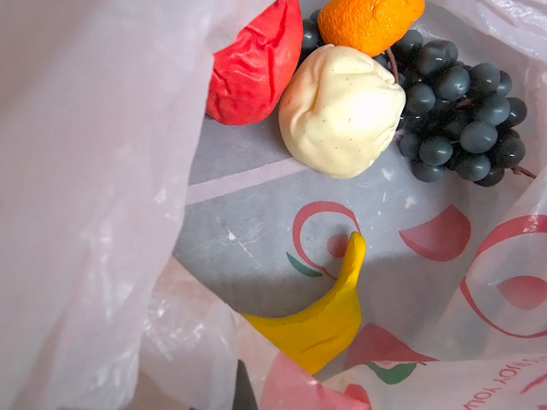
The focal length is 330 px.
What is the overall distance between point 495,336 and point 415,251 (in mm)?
60

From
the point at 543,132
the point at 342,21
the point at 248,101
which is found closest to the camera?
the point at 248,101

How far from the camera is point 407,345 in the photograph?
209 millimetres

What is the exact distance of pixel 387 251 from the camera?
0.22m

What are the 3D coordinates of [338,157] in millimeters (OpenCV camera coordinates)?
(32, -23, 177)

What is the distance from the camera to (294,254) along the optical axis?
191 mm

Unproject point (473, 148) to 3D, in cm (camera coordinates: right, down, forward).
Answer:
(12.0, -3.3, 22.3)

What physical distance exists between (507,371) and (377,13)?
16.3 centimetres

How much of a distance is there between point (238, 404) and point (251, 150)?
139 mm

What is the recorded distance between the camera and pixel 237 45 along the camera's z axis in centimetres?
14.5

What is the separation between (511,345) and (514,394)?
5.6 cm

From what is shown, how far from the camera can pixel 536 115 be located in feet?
0.73

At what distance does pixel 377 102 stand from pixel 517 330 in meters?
0.13

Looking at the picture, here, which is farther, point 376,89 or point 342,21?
point 342,21

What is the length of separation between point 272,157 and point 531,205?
5.56 inches

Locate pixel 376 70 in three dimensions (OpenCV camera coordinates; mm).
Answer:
(49, -62, 171)

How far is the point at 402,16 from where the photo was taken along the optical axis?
0.18m

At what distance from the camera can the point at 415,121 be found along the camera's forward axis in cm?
24.0

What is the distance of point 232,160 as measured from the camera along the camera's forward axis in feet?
0.62

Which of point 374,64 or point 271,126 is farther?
point 271,126

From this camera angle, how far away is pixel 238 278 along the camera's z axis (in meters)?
0.17

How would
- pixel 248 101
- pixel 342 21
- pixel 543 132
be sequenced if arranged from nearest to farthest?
pixel 248 101 → pixel 342 21 → pixel 543 132

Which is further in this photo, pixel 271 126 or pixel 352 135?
pixel 271 126
